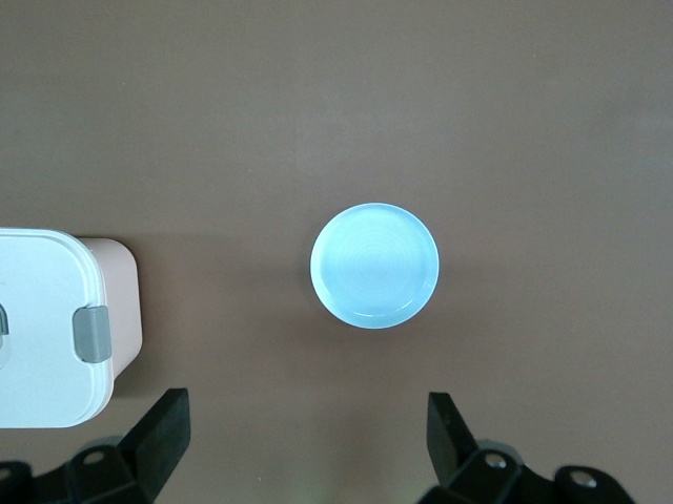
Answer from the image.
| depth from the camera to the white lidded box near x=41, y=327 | 46.2 cm |
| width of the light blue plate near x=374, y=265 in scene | 18.6 cm |
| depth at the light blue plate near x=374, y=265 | 60.0 cm |
